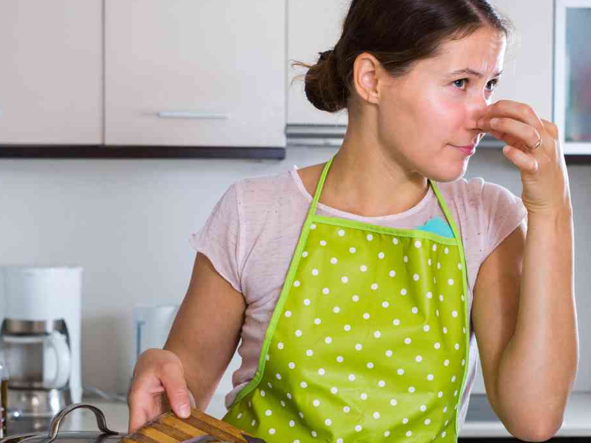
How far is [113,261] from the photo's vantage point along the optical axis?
116 inches

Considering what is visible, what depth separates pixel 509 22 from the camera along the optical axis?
1368 millimetres

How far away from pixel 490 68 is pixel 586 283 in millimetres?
1872

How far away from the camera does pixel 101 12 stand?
8.58ft

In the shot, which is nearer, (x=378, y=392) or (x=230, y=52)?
(x=378, y=392)

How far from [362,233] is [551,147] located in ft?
1.05

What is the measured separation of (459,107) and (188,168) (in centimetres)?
174

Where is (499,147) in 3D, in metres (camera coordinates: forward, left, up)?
(2.79, -0.57, 0.21)

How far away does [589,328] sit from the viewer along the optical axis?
3.03 m

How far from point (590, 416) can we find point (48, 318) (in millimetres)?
1460

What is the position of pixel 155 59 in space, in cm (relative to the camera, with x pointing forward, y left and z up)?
(262, 37, 43)

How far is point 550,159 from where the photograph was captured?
1.26 meters

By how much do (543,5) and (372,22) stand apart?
145 centimetres

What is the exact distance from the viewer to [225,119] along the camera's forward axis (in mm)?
2640

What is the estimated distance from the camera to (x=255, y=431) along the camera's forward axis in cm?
140

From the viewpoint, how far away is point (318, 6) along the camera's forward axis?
265 cm

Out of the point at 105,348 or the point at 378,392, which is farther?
the point at 105,348

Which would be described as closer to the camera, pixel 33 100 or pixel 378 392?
pixel 378 392

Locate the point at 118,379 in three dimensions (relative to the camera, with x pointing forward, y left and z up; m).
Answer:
(2.91, 0.51, -0.46)

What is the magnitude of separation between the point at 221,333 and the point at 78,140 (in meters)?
1.31

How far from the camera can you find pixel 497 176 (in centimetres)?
299
